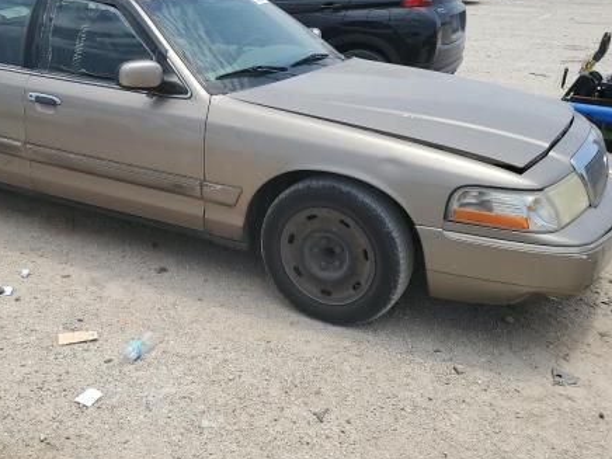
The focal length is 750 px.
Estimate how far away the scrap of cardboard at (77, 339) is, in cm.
351.4
